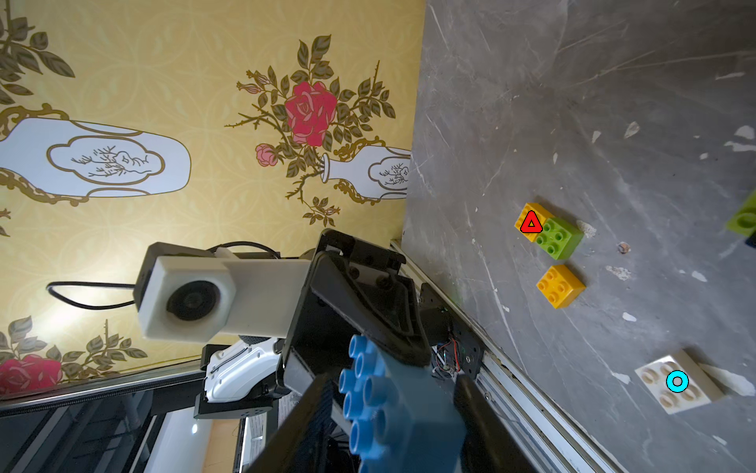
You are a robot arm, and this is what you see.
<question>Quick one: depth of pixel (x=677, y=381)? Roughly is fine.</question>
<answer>It's 8 inches away.</answer>
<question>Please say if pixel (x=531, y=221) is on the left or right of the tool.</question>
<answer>For pixel (x=531, y=221), it's right.</answer>
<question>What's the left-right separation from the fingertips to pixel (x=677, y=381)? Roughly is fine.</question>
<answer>Roughly 9 inches to the right.</answer>
